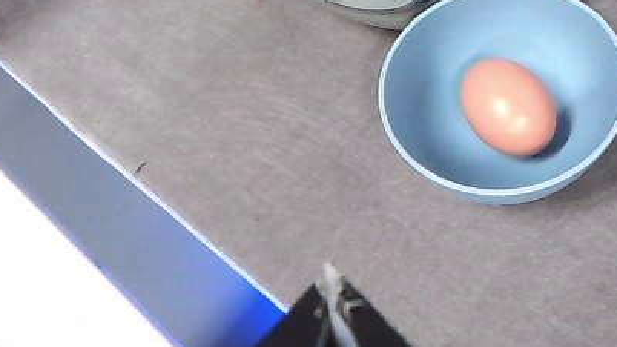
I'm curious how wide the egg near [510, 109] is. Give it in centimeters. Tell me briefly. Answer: About 5.8 cm, judging by the image.
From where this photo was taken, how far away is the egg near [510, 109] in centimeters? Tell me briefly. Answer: 35.1 cm, roughly.
